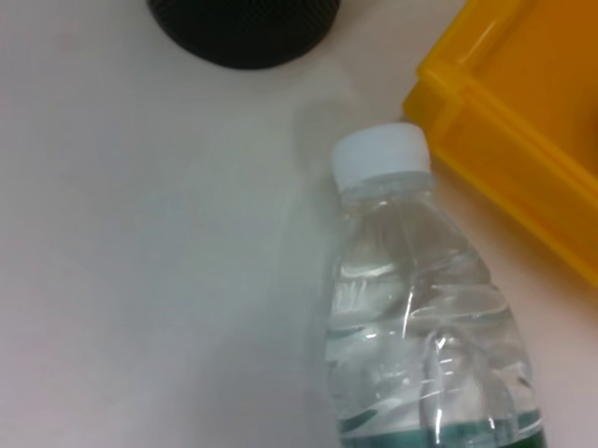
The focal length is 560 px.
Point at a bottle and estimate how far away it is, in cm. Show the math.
Pixel: (231, 33)
Opposite edges: (167, 34), (325, 34)
Apparent size = 325 - 167 = 158 px
Real size ≈ 6.0 cm
Distance from the camera = focal length * real size / apparent size = 560 * 6.0 / 158 = 21.3 cm
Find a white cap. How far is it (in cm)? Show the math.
Pixel: (383, 149)
Opposite edges: (332, 164), (426, 144)
Apparent size = sqrt((426 - 332)^2 + (164 - 144)^2) = 96 px
Real size ≈ 3.1 cm
Distance from the camera = focal length * real size / apparent size = 560 * 3.1 / 96 = 18.1 cm
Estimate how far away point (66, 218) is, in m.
0.198
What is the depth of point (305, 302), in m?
0.203
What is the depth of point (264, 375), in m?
0.195
